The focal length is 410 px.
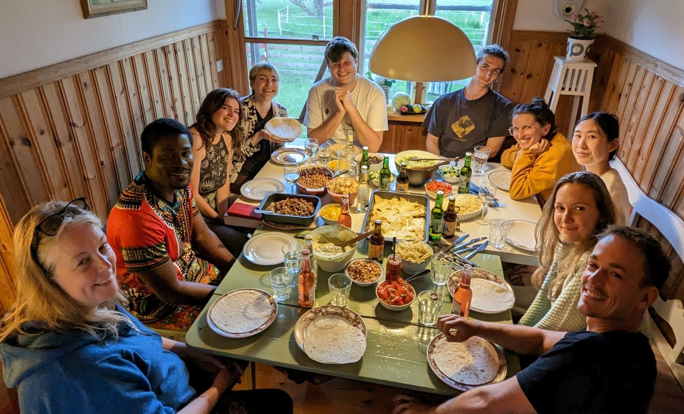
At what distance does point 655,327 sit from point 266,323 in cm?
229

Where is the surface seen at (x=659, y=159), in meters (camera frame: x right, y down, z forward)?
(1.96, -0.29, 2.52)

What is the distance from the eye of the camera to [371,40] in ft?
12.9

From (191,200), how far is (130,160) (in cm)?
107

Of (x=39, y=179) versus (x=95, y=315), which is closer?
(x=95, y=315)

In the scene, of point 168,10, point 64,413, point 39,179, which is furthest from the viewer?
point 168,10

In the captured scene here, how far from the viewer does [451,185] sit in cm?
250

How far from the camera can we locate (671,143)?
2420 millimetres

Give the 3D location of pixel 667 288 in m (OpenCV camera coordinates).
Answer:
(1.87, 0.47, 2.34)

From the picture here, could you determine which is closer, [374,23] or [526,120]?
[526,120]

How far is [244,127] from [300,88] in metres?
1.54

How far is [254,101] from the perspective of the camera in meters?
3.12

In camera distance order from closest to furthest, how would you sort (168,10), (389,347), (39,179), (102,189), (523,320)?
1. (389,347)
2. (523,320)
3. (39,179)
4. (102,189)
5. (168,10)

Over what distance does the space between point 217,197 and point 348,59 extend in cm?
140

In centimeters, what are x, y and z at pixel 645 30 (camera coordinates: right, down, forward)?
(213, -124, 286)

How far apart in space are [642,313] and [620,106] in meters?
2.58

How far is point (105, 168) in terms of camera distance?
2600 mm

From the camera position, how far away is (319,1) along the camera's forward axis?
12.5 feet

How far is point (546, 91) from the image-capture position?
3.65 m

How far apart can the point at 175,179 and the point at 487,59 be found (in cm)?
236

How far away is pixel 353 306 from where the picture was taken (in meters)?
1.62

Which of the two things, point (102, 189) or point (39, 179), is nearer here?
point (39, 179)

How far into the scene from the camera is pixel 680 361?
2174 millimetres
